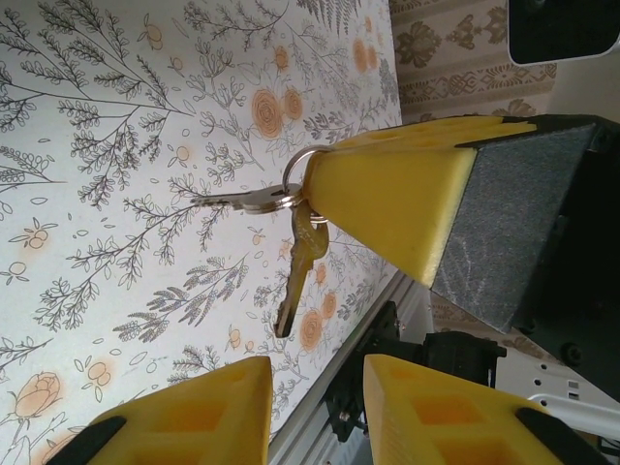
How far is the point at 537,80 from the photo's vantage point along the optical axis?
539 millimetres

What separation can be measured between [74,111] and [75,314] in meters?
0.10

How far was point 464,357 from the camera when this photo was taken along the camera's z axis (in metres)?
0.39

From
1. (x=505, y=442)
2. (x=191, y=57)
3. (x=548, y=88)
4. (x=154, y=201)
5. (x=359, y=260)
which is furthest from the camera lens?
(x=548, y=88)

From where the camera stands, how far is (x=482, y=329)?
70.7 centimetres

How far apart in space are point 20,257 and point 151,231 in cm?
6.5

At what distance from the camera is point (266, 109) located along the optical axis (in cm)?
30.6

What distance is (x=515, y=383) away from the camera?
14.45 inches

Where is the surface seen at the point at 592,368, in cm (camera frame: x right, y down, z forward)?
(7.4, 3.6, 9.9)

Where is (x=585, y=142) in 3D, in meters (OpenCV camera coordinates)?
(0.066, -0.022, 0.091)

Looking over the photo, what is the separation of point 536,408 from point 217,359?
22.9 cm

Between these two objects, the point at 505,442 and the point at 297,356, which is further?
the point at 297,356

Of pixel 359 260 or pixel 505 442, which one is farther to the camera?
pixel 359 260

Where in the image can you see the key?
(296, 277)

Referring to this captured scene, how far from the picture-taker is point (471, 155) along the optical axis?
3.23 inches

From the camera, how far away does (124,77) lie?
0.20 metres

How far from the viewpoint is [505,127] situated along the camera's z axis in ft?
0.34

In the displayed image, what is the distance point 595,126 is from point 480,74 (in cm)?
55.9
